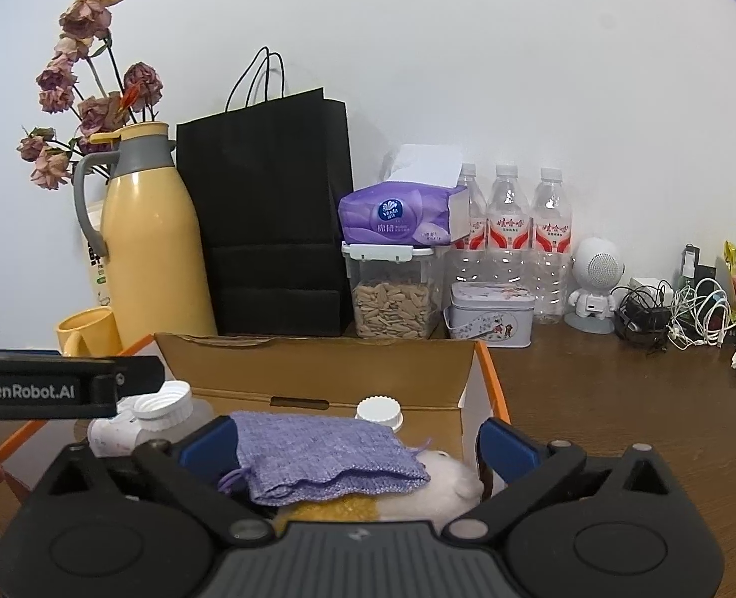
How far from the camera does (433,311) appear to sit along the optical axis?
1.516 feet

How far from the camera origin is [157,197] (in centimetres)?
37.7

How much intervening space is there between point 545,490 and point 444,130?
525 mm

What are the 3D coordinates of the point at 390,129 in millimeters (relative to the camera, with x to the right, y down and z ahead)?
(33, -252, 512)

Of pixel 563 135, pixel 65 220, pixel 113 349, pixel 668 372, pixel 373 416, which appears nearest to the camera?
pixel 373 416

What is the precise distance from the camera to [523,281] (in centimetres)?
49.2

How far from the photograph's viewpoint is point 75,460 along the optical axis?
0.06m

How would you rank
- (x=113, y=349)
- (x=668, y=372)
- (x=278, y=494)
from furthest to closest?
1. (x=113, y=349)
2. (x=668, y=372)
3. (x=278, y=494)

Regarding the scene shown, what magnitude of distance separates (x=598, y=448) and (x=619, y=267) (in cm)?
30.5

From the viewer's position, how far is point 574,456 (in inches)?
2.98

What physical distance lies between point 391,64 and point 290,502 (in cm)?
55.9

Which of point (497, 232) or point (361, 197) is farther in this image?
point (497, 232)

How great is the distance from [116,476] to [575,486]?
113mm

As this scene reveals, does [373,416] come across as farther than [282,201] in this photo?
No

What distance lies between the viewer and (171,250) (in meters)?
0.40

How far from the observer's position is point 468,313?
43.5 centimetres

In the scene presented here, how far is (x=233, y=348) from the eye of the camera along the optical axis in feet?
1.10

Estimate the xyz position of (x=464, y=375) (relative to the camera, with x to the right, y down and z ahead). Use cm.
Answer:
(8.3, 6.4, 30.6)

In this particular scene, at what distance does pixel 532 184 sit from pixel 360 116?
27.1cm

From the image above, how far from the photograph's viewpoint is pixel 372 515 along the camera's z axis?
16.3 centimetres

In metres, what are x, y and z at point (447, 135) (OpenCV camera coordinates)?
(0.116, -0.240, 0.499)

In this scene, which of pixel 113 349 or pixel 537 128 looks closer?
pixel 113 349

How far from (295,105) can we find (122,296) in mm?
315
